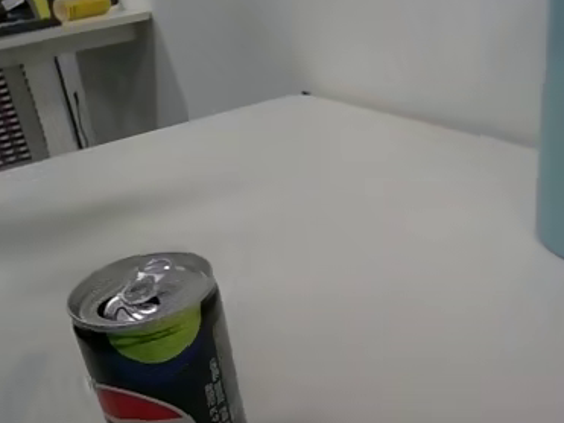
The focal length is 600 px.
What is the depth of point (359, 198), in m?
0.524
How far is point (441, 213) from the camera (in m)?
0.474
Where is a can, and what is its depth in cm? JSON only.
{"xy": [155, 350], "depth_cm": 19.2}
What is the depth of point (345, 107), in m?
0.820
